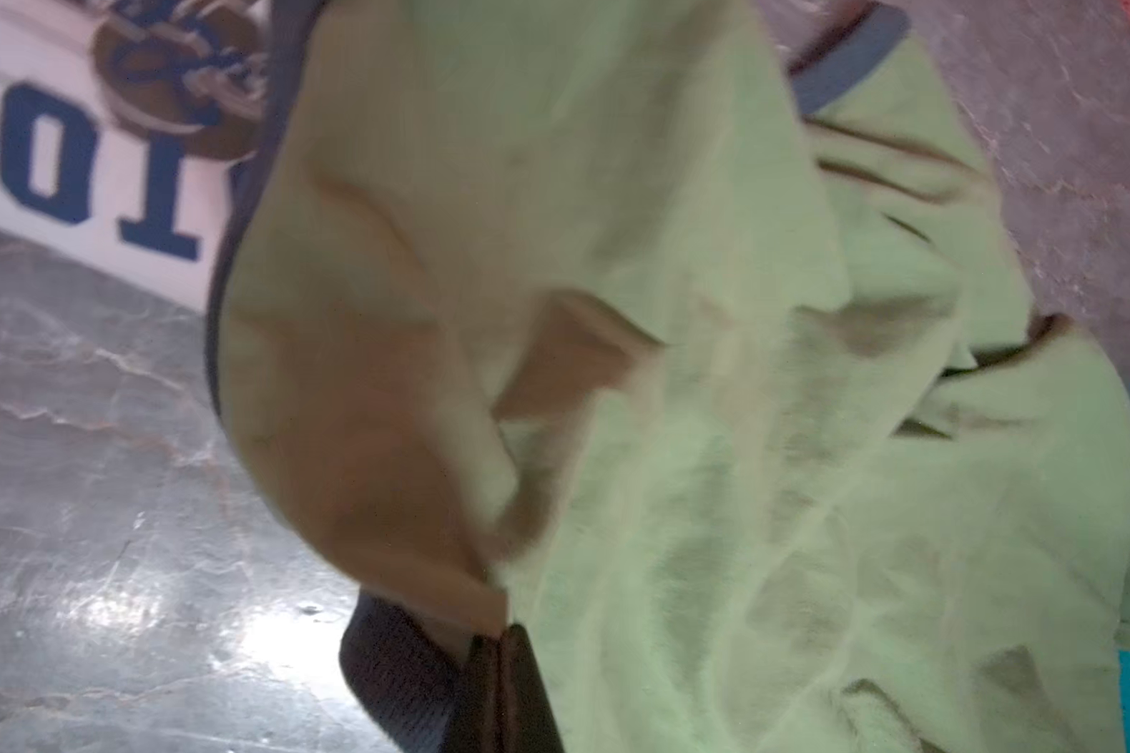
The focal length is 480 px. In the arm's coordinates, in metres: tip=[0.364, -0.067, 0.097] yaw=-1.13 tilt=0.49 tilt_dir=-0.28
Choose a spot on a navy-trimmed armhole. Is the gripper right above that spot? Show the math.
Navy-trimmed armhole: at (841, 65)
Where the gripper would land: (414, 501)
Offset right in the picture ≈ 0.186 m
Offset up in the picture ≈ 0.164 m
Picture right, in the arm's axes = (cos(yaw), sin(yaw)) = (cos(-1.13), sin(-1.13)) = (0.427, -0.904)
Picture up, in the arm's axes = (-sin(yaw), cos(yaw)) = (0.904, 0.427)
Move = offset right × picture right + offset up × picture up = 0.186 × (0.427, -0.904) + 0.164 × (0.904, 0.427) = (0.228, -0.098) m
New position = tip + move = (0.364, -0.067) + (0.228, -0.098) = (0.592, -0.165) m
Distance to move = √(0.228² + (-0.098)²) = 0.248 m
Lined up (within 0.02 m)? 0.248 ≥ 0.02, so no
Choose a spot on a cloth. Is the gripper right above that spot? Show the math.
Cloth: at (641, 366)
Where the gripper would land: (414, 501)
Offset right in the picture ≈ 0.072 m
Offset up in the picture ≈ 0.048 m
Picture right, in the arm's axes = (cos(yaw), sin(yaw)) = (cos(-1.13), sin(-1.13)) = (0.427, -0.904)
Picture up, in the arm's axes = (-sin(yaw), cos(yaw)) = (0.904, 0.427)
Move = offset right × picture right + offset up × picture up = 0.072 × (0.427, -0.904) + 0.048 × (0.904, 0.427) = (0.074, -0.045) m
New position = tip + move = (0.364, -0.067) + (0.074, -0.045) = (0.438, -0.112) m
Distance to move = √(0.074² + (-0.045)²) = 0.087 m
Lined up (within 0.02 m)? 0.087 ≥ 0.02, so no
